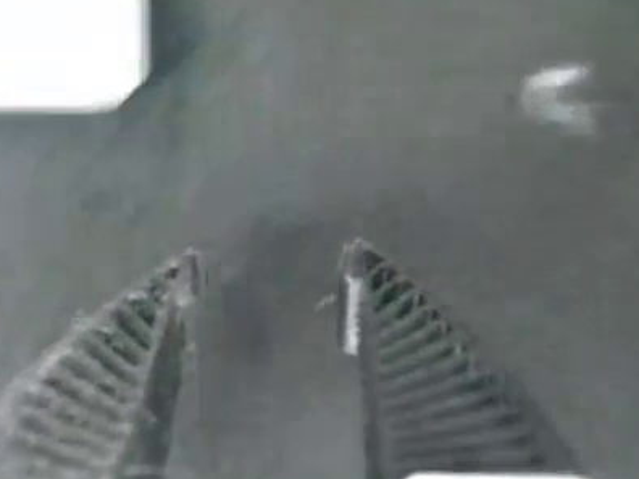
Need depth of the point at (197, 231) from the camera. Answer in a sentence.
The camera sees the point at (197, 231) at a depth of 14 centimetres.
what is distance of the point at (215, 79) to the camera
Answer in a sentence.
The point at (215, 79) appears at a camera distance of 13 centimetres.
Tell me the distance from the viewpoint to the point at (105, 391). Answer in a sentence.
The depth at the point at (105, 391) is 10 centimetres.
